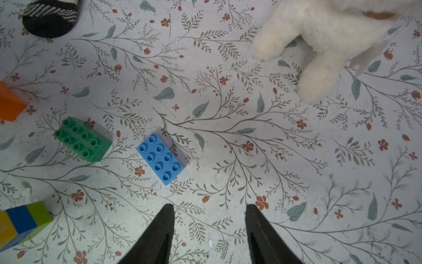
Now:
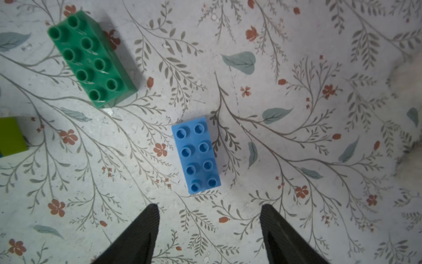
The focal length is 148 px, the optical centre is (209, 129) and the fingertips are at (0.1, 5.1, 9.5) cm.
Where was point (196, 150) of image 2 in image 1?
[156, 153]
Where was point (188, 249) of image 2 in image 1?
[191, 240]
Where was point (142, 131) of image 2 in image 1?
[123, 165]
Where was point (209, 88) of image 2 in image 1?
[153, 118]
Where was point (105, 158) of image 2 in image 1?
[105, 197]
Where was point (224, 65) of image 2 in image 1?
[156, 101]
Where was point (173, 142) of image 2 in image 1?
[145, 161]
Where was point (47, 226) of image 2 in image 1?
out of view
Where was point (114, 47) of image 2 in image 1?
[92, 126]
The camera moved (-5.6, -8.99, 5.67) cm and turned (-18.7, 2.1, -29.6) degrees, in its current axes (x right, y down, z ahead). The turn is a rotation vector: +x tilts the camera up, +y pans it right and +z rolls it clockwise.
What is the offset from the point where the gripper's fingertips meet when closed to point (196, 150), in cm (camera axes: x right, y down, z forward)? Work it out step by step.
Same point in image 1: (156, 153)
Lens distortion: small
Without the rotation = (156, 153) rotated by (18.7, -2.1, 29.6) degrees = (156, 74)
Shift in y = 74 - 150 = -76 px
Pixels from centre = 74 - 129 = -55 px
Depth = (focal length * move down - pixels from centre * move ahead) / shift = (148 * (-8.99) - (-55) * 5.67) / (-76) = (-1330.52 - (-311.85)) / (-76) = -1018.67 / (-76) = 13.4 cm
Right of the camera = (x - centre x) * depth / focal length = (196 - 209) * 13.4 / 148 = -1.2 cm
Down from the camera = (y - centre y) * depth / focal length = (150 - 129) * 13.4 / 148 = 1.9 cm
Offset = (right, down, depth) - fingertips = (-1.2, 1.9, 13.4) - (0.1, 5.1, 9.5) = (-1.3, -3.2, 3.9) cm
Between the fingers? no
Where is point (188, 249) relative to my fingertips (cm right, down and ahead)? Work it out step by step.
Same point in image 1: (191, 240)
Lens distortion: small
Without the rotation = (191, 240) rotated by (18.7, -2.1, 29.6) degrees = (154, 160)
Shift in y = 160 - 249 = -89 px
Pixels from centre = 160 - 129 = 31 px
Depth = (focal length * move down - pixels from centre * move ahead) / shift = (148 * (-8.99) - 31 * 5.67) / (-89) = (-1330.52 - 175.77) / (-89) = -1506.29 / (-89) = 16.9 cm
Right of the camera ≈ -2.5 cm
Down from the camera ≈ 12.8 cm
Offset = (right, down, depth) - fingertips = (-2.5, 12.8, 16.9) - (0.1, 5.1, 9.5) = (-2.6, 7.7, 7.4) cm
Between the fingers? no
